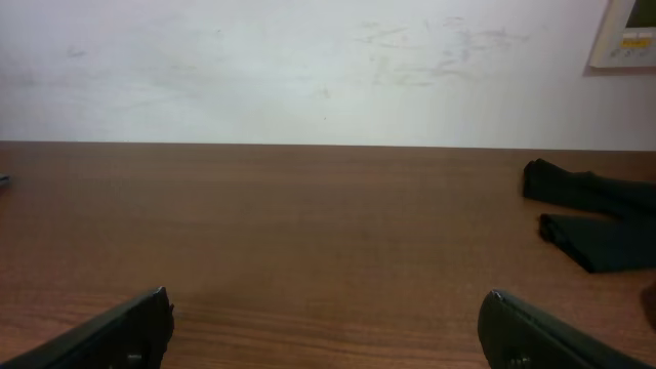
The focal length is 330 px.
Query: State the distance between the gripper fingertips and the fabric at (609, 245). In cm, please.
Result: approx 40.0 centimetres
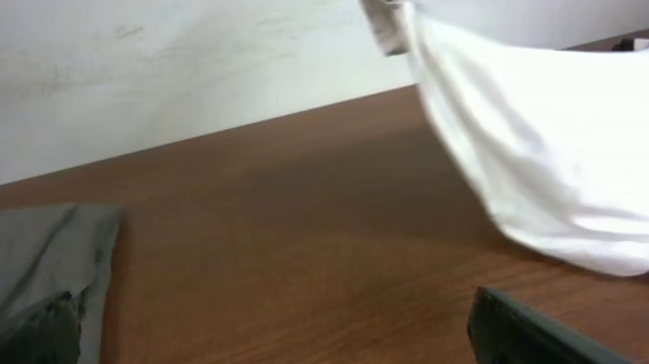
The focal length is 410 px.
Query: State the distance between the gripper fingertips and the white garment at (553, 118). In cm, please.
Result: approx 26.3 centimetres
